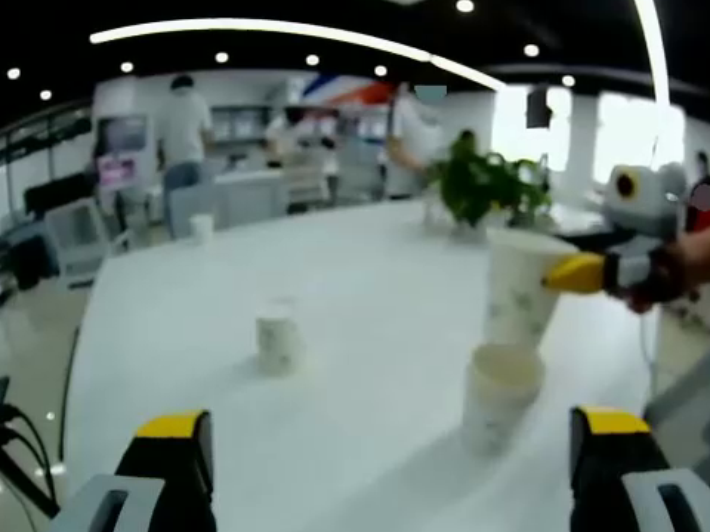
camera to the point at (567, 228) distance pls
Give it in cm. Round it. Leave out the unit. 112
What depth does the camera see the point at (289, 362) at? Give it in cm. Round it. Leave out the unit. 38
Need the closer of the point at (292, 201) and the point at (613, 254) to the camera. point at (613, 254)
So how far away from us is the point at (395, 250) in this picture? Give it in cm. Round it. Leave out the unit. 84
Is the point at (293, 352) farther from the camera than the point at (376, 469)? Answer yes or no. Yes
